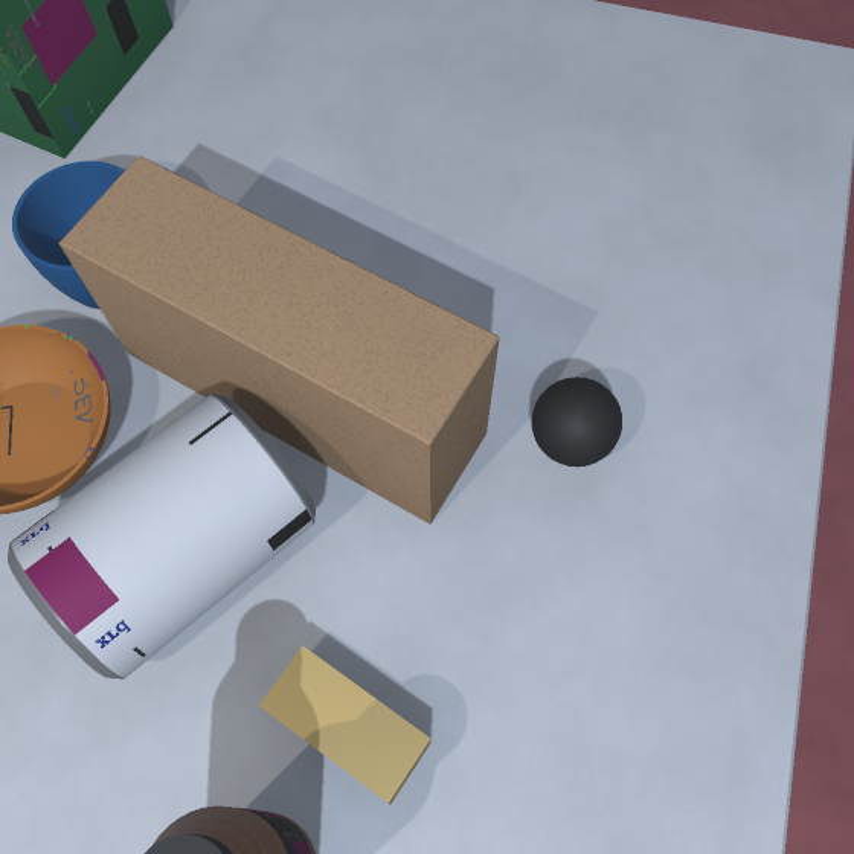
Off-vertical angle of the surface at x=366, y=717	90°
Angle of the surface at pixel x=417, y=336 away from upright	90°
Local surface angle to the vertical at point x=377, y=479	0°
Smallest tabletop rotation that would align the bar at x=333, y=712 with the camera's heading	55°
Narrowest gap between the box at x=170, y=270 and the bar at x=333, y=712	8.0 cm
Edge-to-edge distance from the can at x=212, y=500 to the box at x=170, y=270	0.9 cm
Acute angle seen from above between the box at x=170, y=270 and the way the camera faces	59°
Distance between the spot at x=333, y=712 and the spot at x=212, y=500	10.2 cm
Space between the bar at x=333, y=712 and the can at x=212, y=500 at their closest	3.8 cm
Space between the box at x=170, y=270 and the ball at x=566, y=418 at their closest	2.1 cm
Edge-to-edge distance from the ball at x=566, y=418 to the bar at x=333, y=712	13.6 cm
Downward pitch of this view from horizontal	66°
